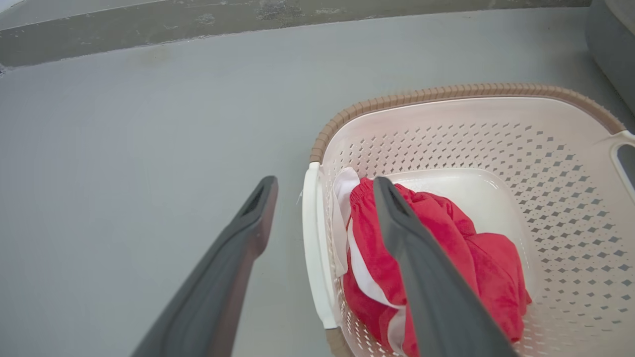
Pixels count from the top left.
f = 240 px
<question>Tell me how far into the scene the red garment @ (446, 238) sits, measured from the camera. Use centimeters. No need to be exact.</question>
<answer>18 cm</answer>
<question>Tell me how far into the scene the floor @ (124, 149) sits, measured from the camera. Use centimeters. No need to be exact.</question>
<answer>36 cm</answer>
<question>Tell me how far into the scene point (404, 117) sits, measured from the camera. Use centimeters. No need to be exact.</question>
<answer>23 cm</answer>
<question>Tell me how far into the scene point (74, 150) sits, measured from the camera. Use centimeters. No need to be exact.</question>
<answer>36 cm</answer>
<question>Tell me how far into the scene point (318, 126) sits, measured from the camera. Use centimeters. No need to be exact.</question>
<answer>38 cm</answer>
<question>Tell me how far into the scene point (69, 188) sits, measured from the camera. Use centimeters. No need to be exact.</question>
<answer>34 cm</answer>
